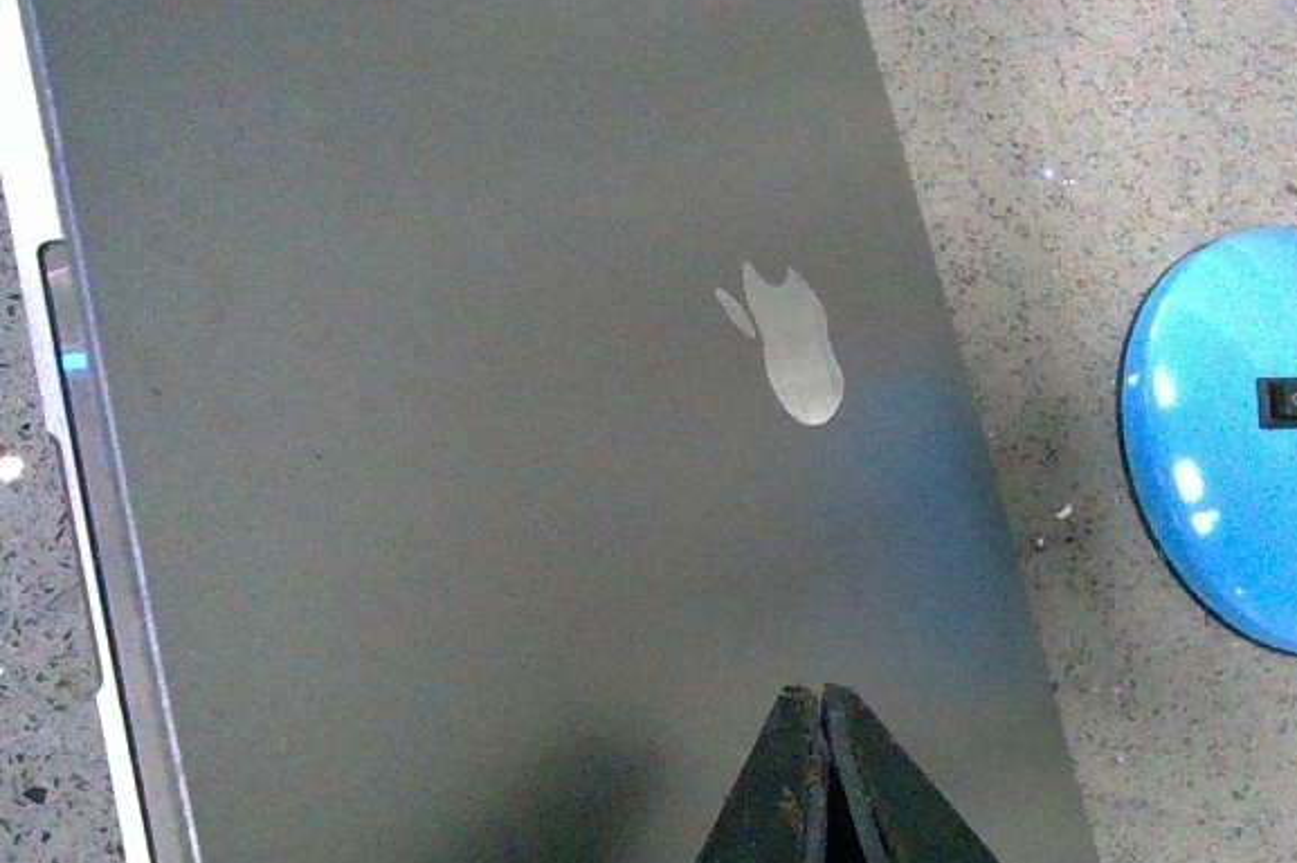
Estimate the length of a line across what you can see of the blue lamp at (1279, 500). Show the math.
Real size ≈ 13.7 cm
Edge pixels: (1279, 230), (1279, 648)
Apparent size = 648 − 230 = 418 px
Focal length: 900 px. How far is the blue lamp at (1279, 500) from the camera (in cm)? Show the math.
Distance = focal length × real size ÷ apparent size = 900 × 13.7 ÷ 418 = 29.5 cm
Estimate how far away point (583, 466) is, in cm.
12.0
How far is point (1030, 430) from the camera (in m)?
0.27
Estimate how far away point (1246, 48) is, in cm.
32.3
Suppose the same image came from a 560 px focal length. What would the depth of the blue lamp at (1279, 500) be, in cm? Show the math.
Distance = focal length × real size ÷ apparent size = 560 × 13.7 ÷ 418 = 18.4 cm
